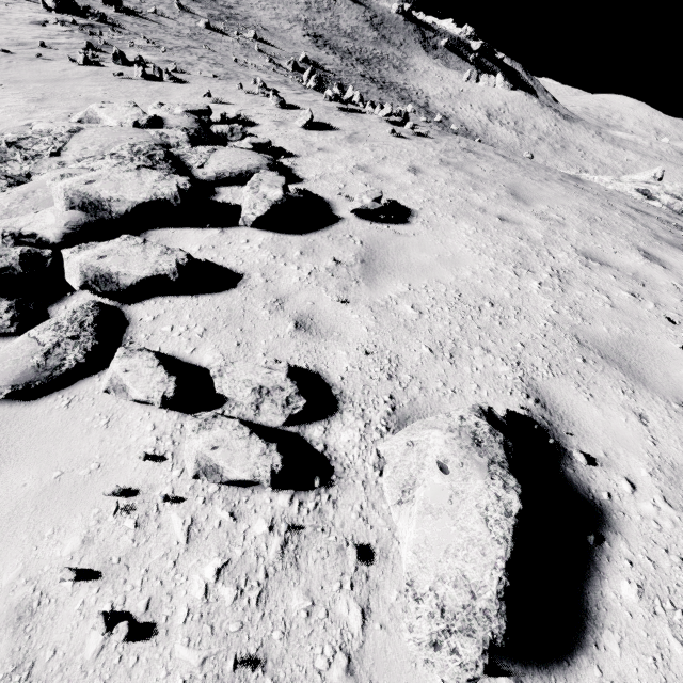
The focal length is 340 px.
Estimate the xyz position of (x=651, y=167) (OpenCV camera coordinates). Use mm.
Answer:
(49476, -27846, 54500)

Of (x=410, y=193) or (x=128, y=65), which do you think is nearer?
(x=410, y=193)

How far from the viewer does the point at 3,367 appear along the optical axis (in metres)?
2.53

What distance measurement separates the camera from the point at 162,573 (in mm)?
1795

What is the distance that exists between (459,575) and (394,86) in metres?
69.7

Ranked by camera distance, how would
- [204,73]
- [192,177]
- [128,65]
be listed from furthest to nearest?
1. [204,73]
2. [128,65]
3. [192,177]

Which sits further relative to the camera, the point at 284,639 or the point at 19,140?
the point at 19,140

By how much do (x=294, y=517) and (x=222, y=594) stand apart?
0.49 m

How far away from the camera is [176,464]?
2.20 meters

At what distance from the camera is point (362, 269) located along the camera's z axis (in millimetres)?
3906

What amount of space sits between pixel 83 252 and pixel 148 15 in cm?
4845

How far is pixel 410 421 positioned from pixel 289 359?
1084 mm

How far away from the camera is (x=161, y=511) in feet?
6.57

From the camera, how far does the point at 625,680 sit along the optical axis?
5.09ft

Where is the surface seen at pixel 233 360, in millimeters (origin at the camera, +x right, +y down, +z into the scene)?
(-893, 154, 2814)

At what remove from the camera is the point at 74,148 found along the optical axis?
5.42m

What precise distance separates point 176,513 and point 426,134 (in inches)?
439

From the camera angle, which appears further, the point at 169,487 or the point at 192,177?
the point at 192,177

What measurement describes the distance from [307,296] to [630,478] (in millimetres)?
2879

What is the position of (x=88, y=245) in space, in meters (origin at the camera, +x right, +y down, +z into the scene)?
(-2.57, -0.97, 3.46)

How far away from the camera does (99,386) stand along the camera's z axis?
8.57 ft

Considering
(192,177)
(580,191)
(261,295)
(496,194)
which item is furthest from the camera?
(580,191)

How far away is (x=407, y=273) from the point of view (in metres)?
3.94
